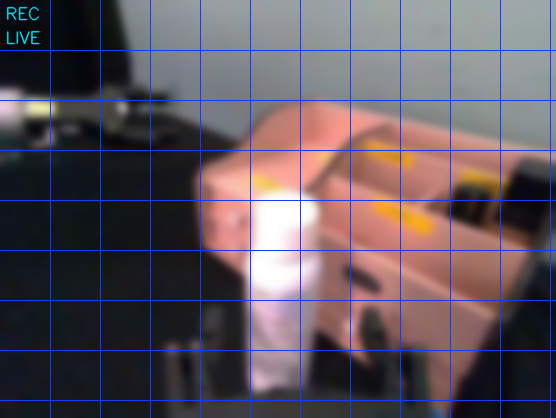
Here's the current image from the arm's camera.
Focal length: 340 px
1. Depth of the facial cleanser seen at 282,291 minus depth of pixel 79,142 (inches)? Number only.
-19.6
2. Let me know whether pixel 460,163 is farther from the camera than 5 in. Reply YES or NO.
YES
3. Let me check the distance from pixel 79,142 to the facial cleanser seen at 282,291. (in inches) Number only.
26.1
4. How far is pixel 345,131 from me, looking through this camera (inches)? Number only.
16.2
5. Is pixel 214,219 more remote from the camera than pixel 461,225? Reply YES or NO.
YES
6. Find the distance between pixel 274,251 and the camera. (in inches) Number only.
6.9
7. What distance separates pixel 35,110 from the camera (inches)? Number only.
13.7
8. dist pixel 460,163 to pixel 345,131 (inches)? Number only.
5.3
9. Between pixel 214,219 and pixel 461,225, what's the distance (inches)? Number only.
9.3
